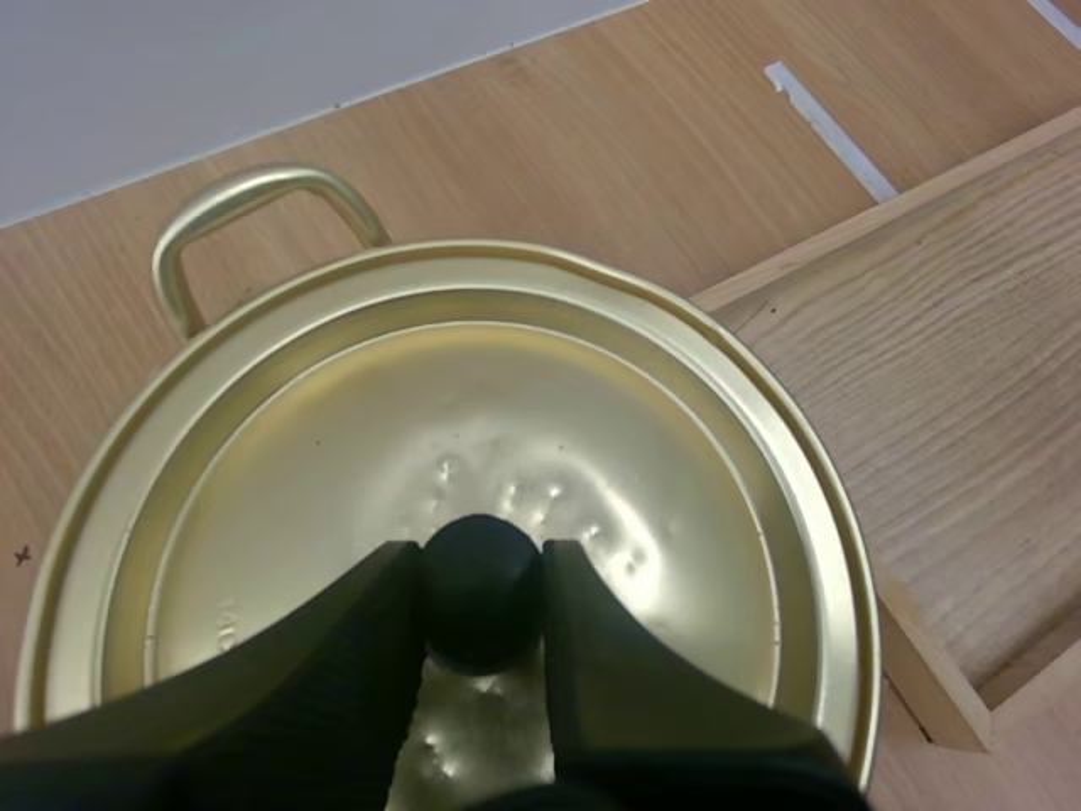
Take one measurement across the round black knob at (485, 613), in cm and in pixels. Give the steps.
Real size ≈ 2.8 cm
Endpoints: (476, 514), (491, 674)
Size in pixels = √((491 − 476)² + (674 − 514)²) = 161 px
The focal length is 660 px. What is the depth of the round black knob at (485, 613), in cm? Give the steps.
Distance = focal length × real size / size in pixels = 660 × 2.8 / 161 = 11.5 cm
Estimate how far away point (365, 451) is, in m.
0.14
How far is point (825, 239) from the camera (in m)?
0.24
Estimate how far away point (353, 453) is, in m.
0.14
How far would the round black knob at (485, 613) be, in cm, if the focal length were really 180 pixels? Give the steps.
Distance = focal length × real size / size in pixels = 180 × 2.8 / 161 = 3.1 cm
